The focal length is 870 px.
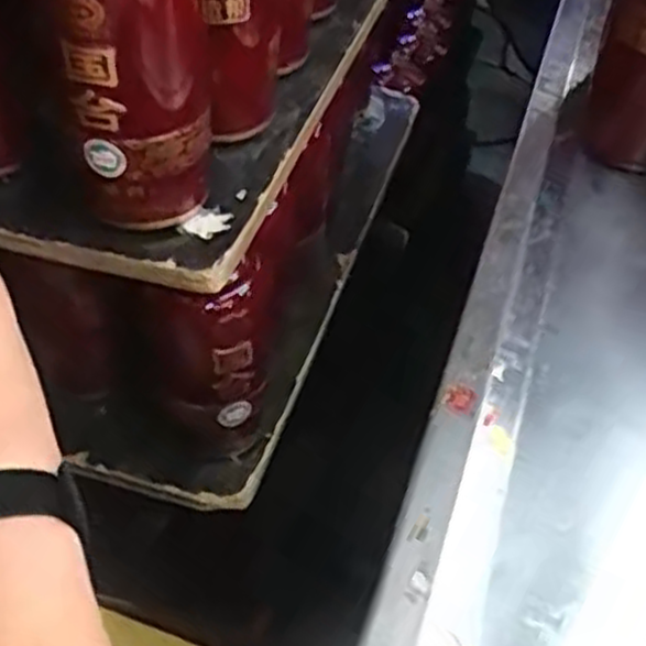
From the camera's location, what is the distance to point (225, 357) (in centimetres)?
55.6

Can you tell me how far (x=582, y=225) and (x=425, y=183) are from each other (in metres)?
1.30

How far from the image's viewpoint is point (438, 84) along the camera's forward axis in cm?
169.5

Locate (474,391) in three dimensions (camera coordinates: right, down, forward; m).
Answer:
(0.081, 0.036, 0.470)

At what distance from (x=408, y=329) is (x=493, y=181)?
1.804 feet

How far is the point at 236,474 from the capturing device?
2.126 ft

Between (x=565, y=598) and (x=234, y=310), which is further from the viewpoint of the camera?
(x=234, y=310)

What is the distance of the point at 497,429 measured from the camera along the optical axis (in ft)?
1.51

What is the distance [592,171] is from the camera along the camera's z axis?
0.64 meters

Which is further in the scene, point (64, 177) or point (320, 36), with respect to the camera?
point (320, 36)

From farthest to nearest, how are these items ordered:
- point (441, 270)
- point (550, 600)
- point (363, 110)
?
point (441, 270) → point (363, 110) → point (550, 600)

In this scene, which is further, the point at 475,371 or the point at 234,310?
the point at 234,310

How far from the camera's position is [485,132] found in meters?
1.69

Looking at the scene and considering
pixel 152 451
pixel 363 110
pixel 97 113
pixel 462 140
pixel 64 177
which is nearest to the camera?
pixel 97 113

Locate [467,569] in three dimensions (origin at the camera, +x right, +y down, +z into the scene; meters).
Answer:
(0.064, 0.110, 0.397)

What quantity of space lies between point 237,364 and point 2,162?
19.5 cm

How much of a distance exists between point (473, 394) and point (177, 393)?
0.23 m

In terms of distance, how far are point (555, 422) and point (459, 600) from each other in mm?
118

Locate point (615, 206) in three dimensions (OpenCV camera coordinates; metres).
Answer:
(0.200, -0.080, 0.603)

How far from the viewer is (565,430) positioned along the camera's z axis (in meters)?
0.46

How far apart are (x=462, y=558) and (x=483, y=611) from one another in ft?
0.08

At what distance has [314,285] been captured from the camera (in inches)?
29.92

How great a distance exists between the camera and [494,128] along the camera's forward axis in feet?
5.50
